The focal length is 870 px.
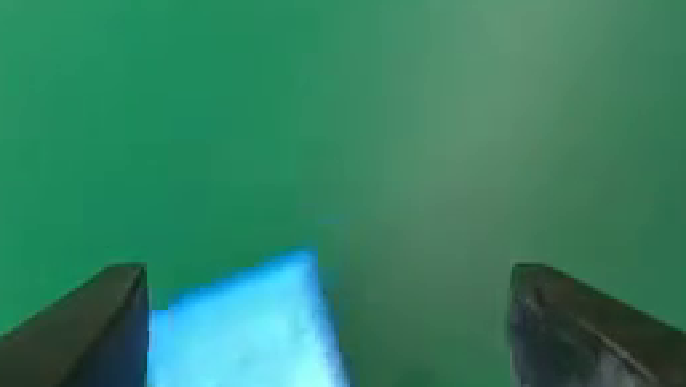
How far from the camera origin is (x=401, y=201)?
150 millimetres

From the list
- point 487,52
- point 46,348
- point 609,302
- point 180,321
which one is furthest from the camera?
point 487,52

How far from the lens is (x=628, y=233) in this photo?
15.1 centimetres

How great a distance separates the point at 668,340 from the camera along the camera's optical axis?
0.287 ft

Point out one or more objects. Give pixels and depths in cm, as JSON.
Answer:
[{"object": "small blue block", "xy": [254, 374], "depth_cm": 13.3}]

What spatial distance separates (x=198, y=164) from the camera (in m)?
0.149

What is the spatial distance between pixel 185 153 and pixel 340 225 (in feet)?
0.097

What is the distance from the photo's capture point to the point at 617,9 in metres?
0.159

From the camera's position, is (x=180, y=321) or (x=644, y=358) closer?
(x=644, y=358)

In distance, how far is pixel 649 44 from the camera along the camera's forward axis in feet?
0.519

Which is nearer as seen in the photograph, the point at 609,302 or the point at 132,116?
the point at 609,302

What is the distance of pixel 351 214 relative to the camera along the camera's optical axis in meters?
0.149

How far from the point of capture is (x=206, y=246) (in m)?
0.146

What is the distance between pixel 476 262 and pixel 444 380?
2.0 cm

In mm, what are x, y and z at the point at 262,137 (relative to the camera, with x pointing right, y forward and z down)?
(-14, 151, -10)

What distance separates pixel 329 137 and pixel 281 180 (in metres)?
0.011

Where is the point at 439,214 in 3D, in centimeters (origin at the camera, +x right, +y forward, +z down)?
(1.6, 15.0, 0.3)

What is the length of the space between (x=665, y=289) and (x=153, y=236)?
8.6 cm
